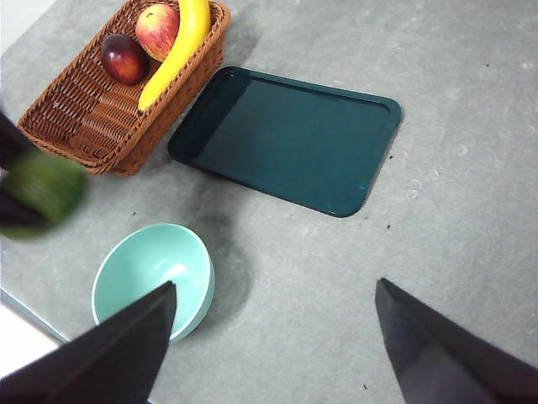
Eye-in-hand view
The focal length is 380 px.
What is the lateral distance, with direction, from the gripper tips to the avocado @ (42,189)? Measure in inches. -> 5.4 in left
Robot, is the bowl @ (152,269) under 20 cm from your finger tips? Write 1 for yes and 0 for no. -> 0
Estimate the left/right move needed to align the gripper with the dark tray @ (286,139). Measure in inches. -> 0.5 in right
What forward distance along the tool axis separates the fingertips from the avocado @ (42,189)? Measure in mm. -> 108 mm
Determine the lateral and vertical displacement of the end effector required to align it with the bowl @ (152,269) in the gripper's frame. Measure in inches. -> 5.4 in left; 5.9 in down
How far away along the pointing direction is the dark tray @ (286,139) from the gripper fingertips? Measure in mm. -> 356 mm
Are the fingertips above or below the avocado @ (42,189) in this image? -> below
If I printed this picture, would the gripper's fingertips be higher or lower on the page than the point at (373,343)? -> higher
